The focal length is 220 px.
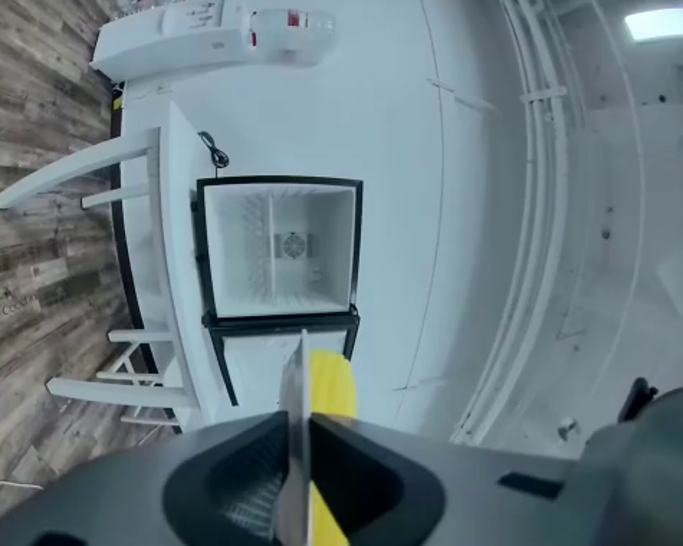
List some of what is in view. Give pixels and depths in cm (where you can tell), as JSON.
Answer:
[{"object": "small fridge", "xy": [279, 249], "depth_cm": 79.4}, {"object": "corn", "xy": [329, 381]}, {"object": "plate", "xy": [292, 428]}]

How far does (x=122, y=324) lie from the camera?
881 millimetres

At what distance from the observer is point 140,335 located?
811 millimetres

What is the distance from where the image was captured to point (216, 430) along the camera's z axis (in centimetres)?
6.3

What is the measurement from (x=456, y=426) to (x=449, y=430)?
56.9cm

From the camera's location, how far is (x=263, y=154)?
1099mm

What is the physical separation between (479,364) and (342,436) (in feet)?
8.38

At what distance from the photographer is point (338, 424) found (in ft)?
0.28

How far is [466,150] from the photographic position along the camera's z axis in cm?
151.4

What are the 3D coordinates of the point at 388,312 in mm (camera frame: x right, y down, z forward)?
(350, 282, 1571)

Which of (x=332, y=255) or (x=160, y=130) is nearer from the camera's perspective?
(x=160, y=130)

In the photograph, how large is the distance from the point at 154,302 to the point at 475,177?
7.959 feet

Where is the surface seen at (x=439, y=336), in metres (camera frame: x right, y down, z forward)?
(0.860, 0.530, 1.788)

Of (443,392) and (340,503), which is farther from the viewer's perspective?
(443,392)

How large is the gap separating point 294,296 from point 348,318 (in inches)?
8.90

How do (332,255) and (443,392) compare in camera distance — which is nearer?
(332,255)

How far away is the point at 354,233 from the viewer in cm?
65.5

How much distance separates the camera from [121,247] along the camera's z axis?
0.89 metres
